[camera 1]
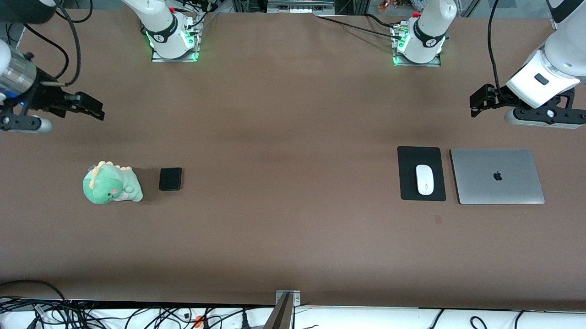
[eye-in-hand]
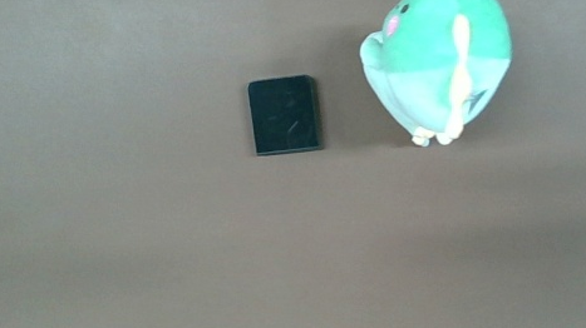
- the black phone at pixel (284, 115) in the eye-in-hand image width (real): 7.7 centimeters
